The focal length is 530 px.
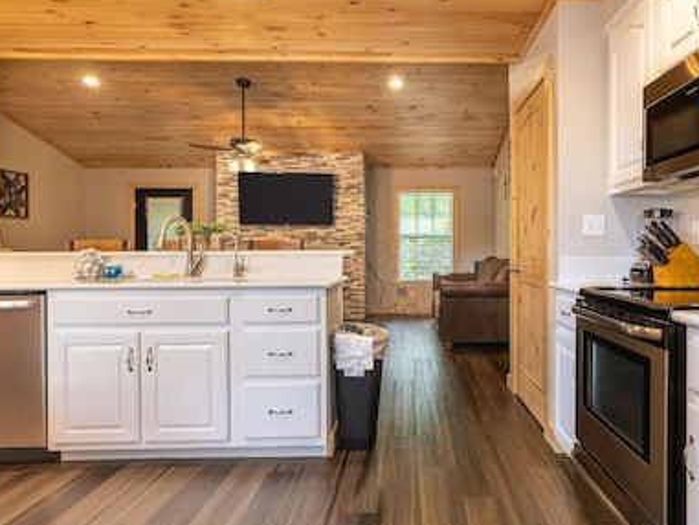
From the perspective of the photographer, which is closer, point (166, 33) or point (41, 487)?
point (41, 487)

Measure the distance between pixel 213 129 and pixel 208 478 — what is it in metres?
5.39

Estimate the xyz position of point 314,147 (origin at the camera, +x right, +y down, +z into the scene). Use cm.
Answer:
(-44, -162, 750)

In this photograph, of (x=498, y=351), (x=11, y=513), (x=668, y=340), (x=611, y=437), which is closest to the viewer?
(x=668, y=340)

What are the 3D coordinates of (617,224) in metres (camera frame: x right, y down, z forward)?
(1.41, -0.20, 2.58)

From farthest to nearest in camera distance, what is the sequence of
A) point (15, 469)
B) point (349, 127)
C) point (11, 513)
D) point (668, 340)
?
point (349, 127)
point (15, 469)
point (11, 513)
point (668, 340)

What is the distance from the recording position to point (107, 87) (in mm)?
6211

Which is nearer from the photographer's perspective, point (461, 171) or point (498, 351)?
point (498, 351)

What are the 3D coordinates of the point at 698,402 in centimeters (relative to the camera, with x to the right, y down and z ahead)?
(91, 36, 125)

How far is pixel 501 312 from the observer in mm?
5107

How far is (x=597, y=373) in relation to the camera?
181 centimetres

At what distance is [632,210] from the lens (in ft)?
8.41

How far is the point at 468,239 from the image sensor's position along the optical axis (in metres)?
8.11

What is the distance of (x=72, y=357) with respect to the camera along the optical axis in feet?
9.10

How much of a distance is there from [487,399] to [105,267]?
2521 mm

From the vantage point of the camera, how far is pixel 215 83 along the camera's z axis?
5.98m

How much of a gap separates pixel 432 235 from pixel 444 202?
56 cm

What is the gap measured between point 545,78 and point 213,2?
187cm

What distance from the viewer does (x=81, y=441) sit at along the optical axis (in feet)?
9.17

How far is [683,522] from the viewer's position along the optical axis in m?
1.33

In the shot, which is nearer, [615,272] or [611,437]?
[611,437]

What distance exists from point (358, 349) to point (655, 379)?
160cm

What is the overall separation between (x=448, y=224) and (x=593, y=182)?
5601 millimetres
